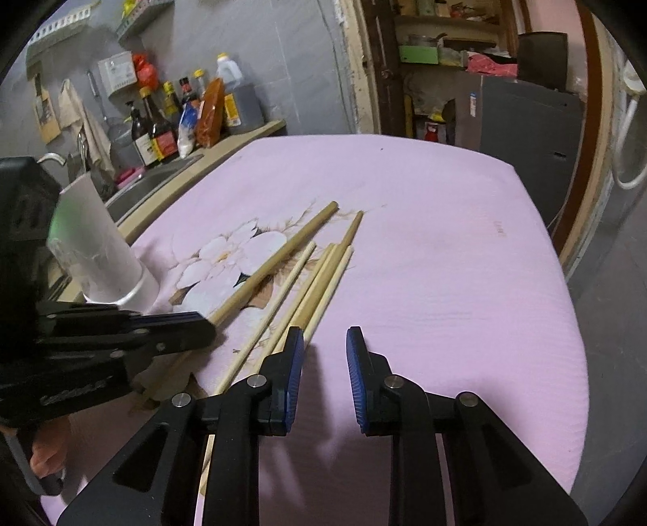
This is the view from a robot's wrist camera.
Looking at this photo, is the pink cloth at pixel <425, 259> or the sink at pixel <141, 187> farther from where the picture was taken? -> The sink
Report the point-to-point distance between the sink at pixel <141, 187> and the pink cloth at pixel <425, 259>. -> 81.6 cm
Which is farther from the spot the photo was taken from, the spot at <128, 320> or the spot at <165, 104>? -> The spot at <165, 104>
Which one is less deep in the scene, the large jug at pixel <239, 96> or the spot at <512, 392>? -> The spot at <512, 392>
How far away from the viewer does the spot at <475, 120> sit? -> 69.8 cm
